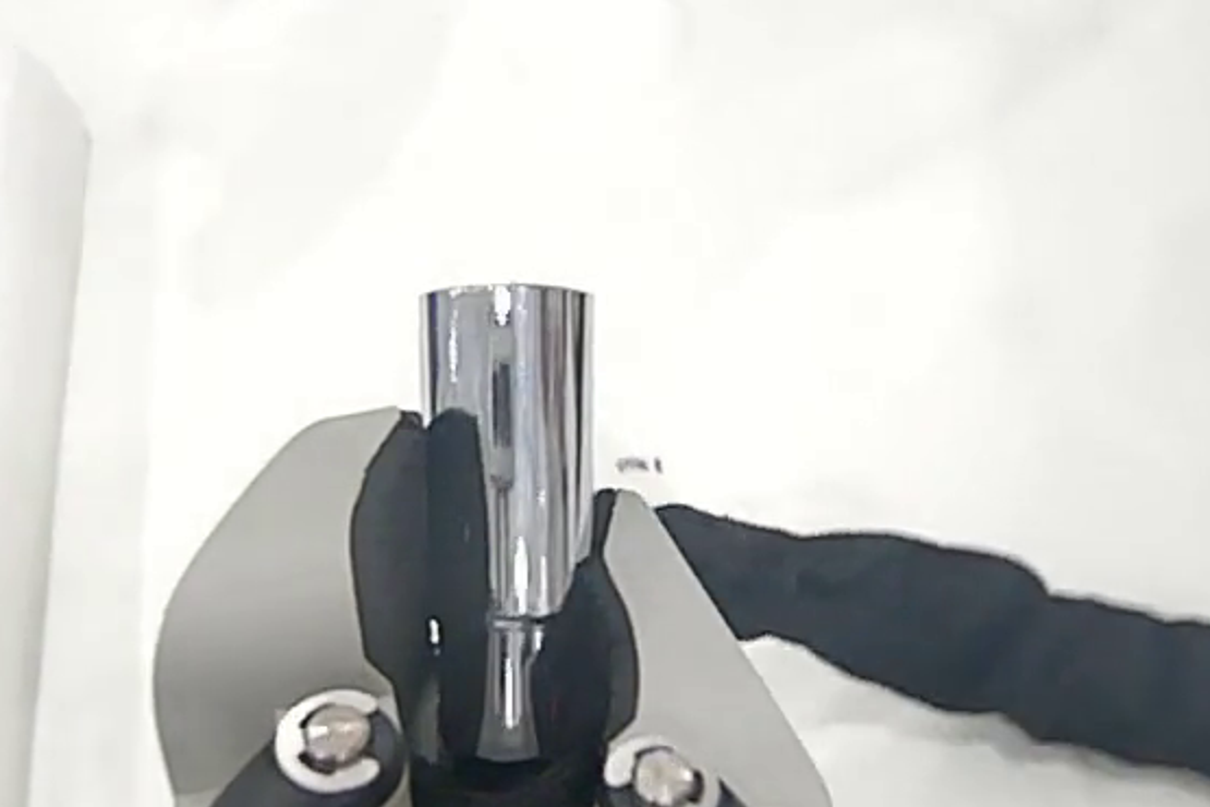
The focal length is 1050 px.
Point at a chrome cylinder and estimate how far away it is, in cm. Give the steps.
Pixel: (509, 354)
Opposite edges: (507, 286), (512, 759)
Span in pixels = sqrt((512 - 507)^2 + (759 - 286)^2) = 473 px
Physical span: about 5.0 cm
Distance from the camera = focal length * physical span / span in pixels = 1050 * 5.0 / 473 = 11.1 cm
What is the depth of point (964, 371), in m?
0.263
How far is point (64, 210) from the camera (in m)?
0.389
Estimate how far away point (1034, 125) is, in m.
0.294
